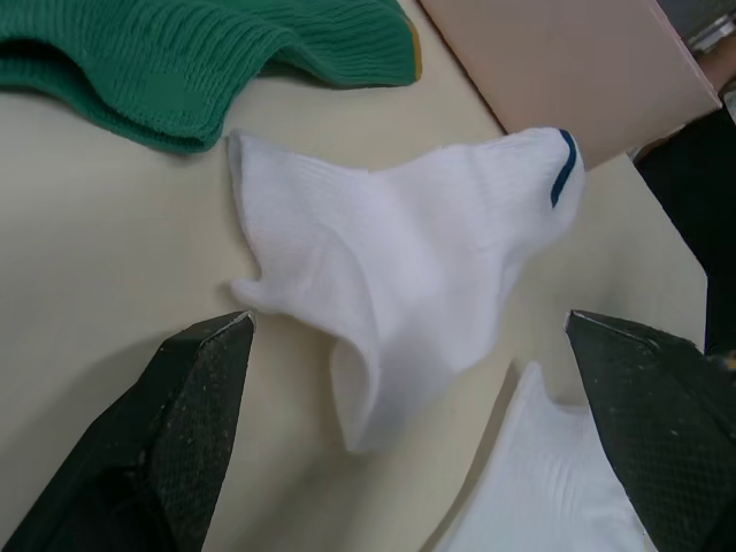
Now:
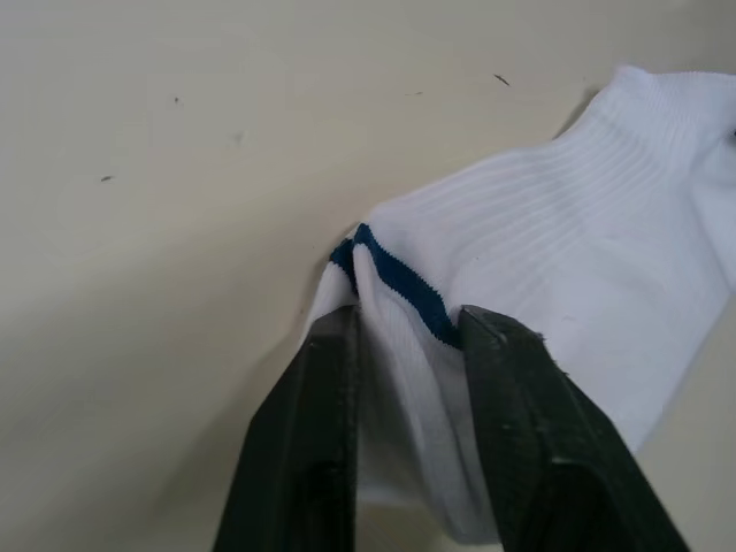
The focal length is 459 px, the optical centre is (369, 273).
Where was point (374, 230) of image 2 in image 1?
moved
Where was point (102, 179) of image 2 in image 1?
out of view
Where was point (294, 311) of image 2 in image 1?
moved
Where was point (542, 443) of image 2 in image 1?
on the gripper
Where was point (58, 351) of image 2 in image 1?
out of view
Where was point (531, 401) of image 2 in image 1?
on the gripper
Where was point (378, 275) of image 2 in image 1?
moved
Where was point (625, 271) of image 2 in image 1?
out of view
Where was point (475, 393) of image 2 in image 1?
on the gripper
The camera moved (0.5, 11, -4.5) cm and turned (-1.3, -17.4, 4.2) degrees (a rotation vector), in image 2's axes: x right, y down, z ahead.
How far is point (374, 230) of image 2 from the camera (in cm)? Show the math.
In image 1: it moved, so can't triangulate
Depth ~ 10.9 cm
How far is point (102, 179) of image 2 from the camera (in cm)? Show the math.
In image 1: out of view, so can't triangulate
Depth ~ 9.6 cm
